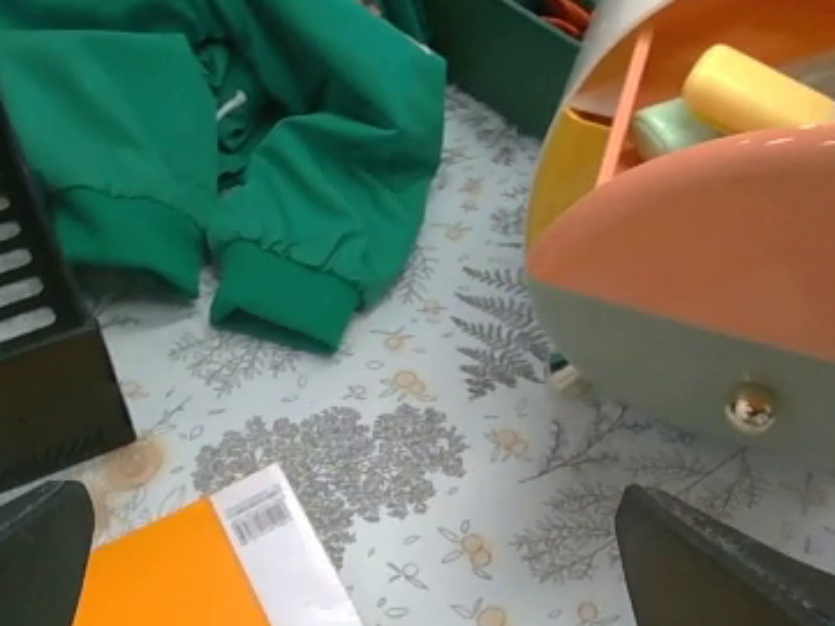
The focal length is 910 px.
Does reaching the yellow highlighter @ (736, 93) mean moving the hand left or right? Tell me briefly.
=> Relative to the end effector, the yellow highlighter @ (736, 93) falls on the right.
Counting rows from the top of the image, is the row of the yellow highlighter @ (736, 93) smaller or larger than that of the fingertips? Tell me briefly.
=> The row number is smaller for the yellow highlighter @ (736, 93).
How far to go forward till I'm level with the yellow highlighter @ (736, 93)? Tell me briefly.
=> To be level with the yellow highlighter @ (736, 93), the gripper must still advance 16.0cm.
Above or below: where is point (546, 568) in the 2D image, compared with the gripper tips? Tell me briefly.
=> In the 2D image, point (546, 568) is below the gripper tips.
